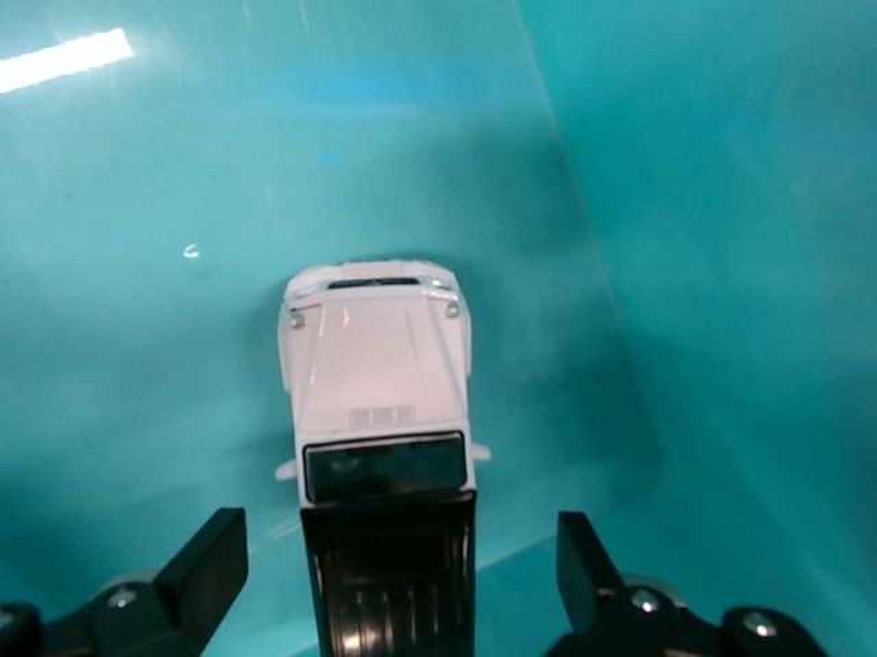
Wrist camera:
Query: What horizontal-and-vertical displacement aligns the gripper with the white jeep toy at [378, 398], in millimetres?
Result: left by 6 / up by 45
